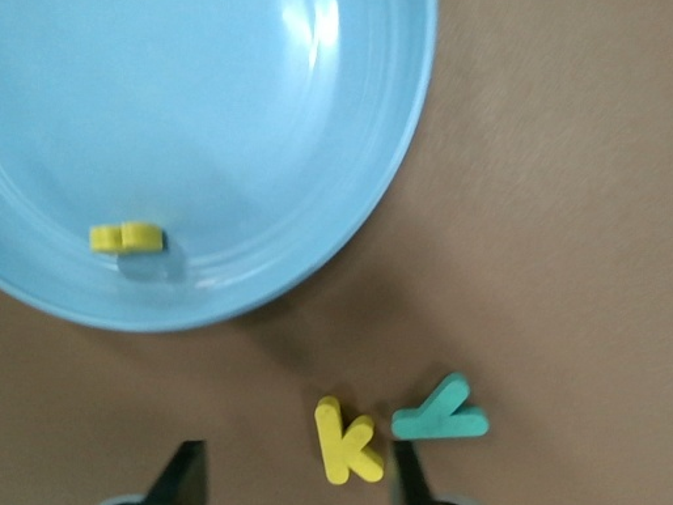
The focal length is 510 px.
1. What's the distance from my viewpoint to the blue plate seen at x=351, y=138?
0.172m
2. depth of point x=362, y=250
0.187m
3. What distance separates point x=516, y=441 from the camera?
0.190m
4. What distance separates point x=549, y=503 from the camera?
0.191m
5. So how far away from us is point x=630, y=174 in this picture?
0.174m
6. What's the depth of point x=231, y=71 in this frame?
0.179m
7. If I drew a straight line from the blue plate seen at x=351, y=138 to point x=362, y=250, how long would it be?
0.041m
8. Tell me the distance from the camera to point x=392, y=425.
0.192m
